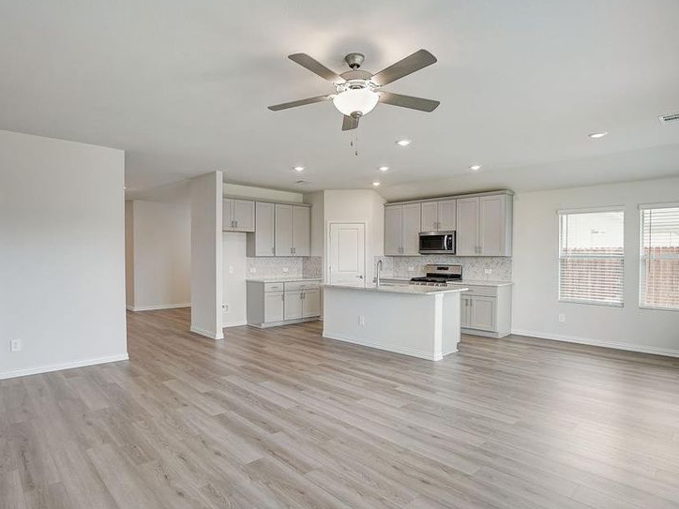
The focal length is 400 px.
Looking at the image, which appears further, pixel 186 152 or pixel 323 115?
pixel 186 152

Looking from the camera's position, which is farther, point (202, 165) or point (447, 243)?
point (447, 243)

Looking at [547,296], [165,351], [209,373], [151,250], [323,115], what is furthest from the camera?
[151,250]

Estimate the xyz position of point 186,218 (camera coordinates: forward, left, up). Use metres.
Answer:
(10.19, 4.02, 0.92)

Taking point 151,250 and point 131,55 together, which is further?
point 151,250

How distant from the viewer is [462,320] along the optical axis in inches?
273

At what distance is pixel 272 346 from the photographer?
5862 mm

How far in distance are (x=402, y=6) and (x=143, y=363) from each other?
4.72 meters

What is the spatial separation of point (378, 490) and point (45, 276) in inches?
168

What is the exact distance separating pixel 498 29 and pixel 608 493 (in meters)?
2.73

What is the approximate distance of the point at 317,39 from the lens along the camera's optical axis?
7.86 ft

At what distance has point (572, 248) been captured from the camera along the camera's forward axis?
21.4 feet

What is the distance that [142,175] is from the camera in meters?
6.47

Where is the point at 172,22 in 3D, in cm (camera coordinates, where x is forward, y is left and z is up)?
(219, 94, 130)

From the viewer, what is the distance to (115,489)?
2236 mm

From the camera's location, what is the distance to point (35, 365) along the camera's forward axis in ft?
14.0

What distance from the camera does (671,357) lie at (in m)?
5.58

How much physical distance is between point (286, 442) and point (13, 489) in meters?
1.65

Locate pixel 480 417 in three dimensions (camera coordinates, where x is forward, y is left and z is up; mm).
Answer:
(3382, -1180, -1375)

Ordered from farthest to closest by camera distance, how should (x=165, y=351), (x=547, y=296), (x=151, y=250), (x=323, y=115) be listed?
1. (x=151, y=250)
2. (x=547, y=296)
3. (x=165, y=351)
4. (x=323, y=115)

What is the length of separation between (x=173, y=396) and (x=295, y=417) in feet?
4.25

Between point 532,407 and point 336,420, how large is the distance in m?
1.80

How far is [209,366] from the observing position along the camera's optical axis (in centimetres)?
474
